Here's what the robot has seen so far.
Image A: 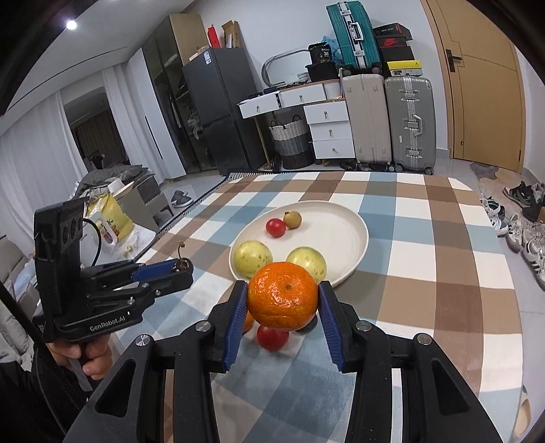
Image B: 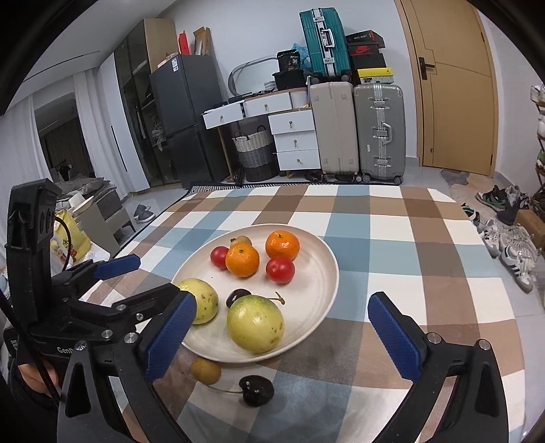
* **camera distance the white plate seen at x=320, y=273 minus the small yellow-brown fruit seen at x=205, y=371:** 98 millimetres.
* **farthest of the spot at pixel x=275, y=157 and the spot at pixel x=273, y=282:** The spot at pixel x=275, y=157.
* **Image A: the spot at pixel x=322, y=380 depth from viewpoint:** 166 millimetres.
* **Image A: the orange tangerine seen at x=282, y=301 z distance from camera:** 105 millimetres.
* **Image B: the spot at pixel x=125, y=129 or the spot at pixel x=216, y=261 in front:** The spot at pixel x=216, y=261.
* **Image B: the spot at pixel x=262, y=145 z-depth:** 1790 millimetres.
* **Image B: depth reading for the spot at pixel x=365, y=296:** 212 millimetres.
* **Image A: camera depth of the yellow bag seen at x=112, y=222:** 777 millimetres.
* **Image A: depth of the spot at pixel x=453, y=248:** 234 millimetres.
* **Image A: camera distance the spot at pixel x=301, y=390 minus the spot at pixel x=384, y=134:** -1190 millimetres.
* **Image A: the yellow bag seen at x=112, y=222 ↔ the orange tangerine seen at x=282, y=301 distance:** 1079 millimetres.
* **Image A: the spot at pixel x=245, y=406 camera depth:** 157 millimetres.
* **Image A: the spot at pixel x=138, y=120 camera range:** 2563 millimetres.
